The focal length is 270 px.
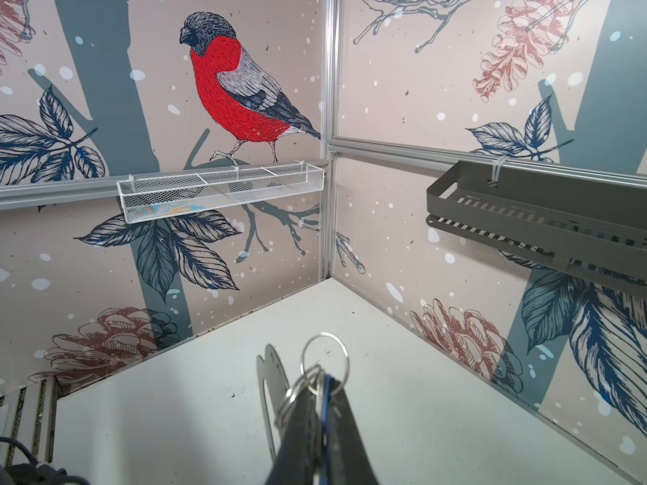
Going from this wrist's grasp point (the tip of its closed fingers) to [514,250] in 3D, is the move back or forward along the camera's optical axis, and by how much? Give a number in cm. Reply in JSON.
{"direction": "forward", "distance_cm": 31.3}

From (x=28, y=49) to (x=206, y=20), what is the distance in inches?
11.65

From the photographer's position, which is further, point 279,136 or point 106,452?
point 279,136

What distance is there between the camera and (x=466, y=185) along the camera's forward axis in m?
0.526

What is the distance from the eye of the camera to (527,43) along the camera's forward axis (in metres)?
0.450

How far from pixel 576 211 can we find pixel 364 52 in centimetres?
55.5

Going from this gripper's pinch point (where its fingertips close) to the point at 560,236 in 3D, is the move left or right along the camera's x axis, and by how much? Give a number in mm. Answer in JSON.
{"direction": "right", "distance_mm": 293}

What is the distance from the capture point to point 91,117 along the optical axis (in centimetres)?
49.1

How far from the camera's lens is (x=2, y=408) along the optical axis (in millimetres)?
510

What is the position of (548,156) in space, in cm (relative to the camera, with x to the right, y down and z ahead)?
(38.2, -13.7, 46.3)

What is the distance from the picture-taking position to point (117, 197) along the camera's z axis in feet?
1.807

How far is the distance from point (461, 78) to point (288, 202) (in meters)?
0.509

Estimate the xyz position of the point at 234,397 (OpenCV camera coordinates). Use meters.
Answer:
(-0.176, 0.287, 0.542)

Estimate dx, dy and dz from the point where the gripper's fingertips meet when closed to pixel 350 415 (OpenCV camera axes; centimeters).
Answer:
(0.9, -0.4, -1.9)

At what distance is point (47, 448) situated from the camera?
1.496ft

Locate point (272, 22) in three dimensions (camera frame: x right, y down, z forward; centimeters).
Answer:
(-12.0, -48.5, 63.3)

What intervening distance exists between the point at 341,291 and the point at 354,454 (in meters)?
0.813

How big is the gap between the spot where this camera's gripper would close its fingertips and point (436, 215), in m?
0.433

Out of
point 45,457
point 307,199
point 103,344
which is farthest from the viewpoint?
point 307,199

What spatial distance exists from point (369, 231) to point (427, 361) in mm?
350

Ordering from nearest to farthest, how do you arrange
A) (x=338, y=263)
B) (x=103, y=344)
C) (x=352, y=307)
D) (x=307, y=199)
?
(x=103, y=344) < (x=352, y=307) < (x=307, y=199) < (x=338, y=263)

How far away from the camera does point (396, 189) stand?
70.4 cm

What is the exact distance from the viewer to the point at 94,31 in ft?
1.511

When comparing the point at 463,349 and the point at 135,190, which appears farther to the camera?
the point at 463,349

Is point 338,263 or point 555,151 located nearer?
point 555,151

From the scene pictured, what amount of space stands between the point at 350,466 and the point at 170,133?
2.187 feet

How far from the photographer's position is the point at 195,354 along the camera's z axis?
0.633m
